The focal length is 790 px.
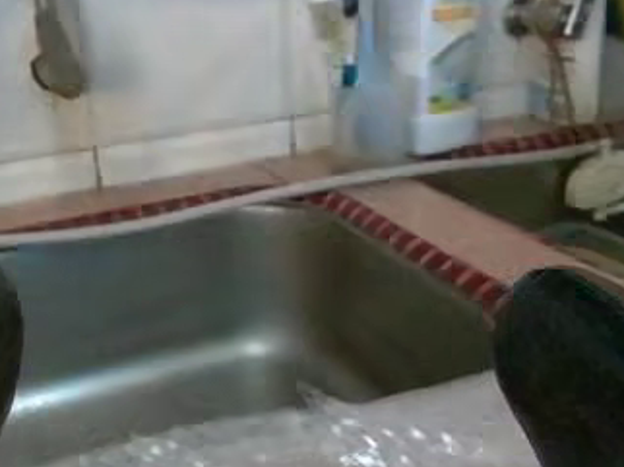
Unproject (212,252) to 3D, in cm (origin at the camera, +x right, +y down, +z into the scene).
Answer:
(-8.6, 1.7, 66.3)

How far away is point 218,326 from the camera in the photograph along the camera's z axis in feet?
2.260

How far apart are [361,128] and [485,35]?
233 millimetres

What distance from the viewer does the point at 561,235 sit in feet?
2.635

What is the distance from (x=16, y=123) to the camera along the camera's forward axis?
645 mm

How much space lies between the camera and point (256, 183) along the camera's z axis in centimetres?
69.7

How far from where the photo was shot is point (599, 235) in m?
0.793

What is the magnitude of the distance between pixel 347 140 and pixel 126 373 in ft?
0.902

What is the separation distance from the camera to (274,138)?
76.1cm

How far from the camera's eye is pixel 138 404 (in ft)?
2.114

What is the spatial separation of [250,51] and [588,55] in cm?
33.1

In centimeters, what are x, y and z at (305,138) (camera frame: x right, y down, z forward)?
(-0.9, -9.3, 77.6)

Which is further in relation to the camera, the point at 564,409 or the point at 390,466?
the point at 390,466

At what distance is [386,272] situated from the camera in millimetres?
579

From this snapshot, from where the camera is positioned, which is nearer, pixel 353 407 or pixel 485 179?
pixel 353 407

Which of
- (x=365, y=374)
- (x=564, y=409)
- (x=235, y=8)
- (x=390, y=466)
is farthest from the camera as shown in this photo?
(x=235, y=8)

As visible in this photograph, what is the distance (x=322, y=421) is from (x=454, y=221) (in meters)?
0.307

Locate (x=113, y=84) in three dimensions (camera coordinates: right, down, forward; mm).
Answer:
(-175, -131, 674)

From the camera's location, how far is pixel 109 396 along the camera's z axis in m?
0.647

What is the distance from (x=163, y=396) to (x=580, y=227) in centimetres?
44.1

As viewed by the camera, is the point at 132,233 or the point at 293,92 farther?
the point at 293,92

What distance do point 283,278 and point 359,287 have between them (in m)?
0.086

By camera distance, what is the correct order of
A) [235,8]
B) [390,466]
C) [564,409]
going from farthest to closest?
[235,8] > [390,466] > [564,409]
